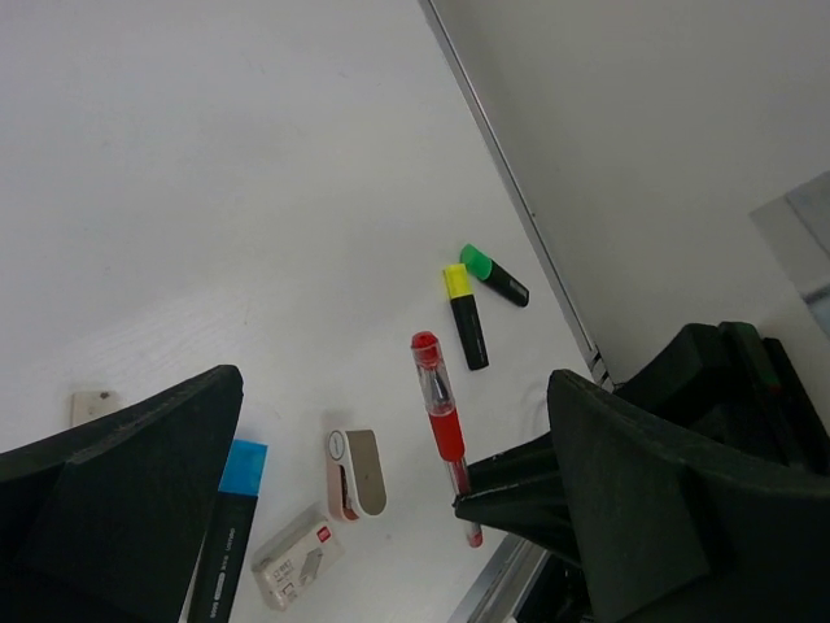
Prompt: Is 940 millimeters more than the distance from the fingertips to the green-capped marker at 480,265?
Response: yes

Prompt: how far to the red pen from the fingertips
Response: approximately 32 millimeters

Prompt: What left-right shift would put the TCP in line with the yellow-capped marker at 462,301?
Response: right: 55 millimeters

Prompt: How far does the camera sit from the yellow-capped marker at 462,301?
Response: approximately 490 millimeters

